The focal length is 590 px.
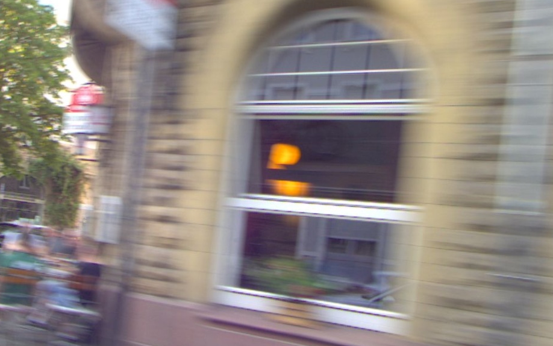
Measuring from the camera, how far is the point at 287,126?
263 inches

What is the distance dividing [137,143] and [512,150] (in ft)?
11.9

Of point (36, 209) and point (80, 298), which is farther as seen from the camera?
point (36, 209)

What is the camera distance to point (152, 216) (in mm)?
6171

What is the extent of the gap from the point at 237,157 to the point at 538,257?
2.89m

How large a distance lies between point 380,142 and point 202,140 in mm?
5777

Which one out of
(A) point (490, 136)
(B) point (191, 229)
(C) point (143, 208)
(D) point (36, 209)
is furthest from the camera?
(D) point (36, 209)

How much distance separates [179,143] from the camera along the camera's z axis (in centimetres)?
622

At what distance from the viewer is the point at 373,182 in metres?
16.6

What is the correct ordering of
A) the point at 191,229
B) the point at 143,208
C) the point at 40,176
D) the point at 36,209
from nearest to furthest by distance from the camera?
the point at 191,229
the point at 143,208
the point at 40,176
the point at 36,209

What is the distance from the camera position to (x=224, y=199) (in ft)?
20.1

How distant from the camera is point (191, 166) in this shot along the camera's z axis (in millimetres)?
6125

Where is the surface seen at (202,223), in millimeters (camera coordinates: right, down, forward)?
(-751, 492, 6010)

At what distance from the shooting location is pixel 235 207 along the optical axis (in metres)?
6.30

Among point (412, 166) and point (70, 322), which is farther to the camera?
point (70, 322)

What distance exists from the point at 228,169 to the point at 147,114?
4.13 feet

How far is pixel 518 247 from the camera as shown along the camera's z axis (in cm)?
490

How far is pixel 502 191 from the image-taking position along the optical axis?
5.14 metres

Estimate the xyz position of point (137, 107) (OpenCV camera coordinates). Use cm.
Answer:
(-158, -72, 671)

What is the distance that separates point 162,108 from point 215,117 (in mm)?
610

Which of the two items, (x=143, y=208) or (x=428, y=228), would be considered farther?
(x=143, y=208)

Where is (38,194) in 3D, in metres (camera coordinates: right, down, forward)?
(-14.24, 1.07, 33.99)

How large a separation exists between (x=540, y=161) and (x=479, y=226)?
637 millimetres
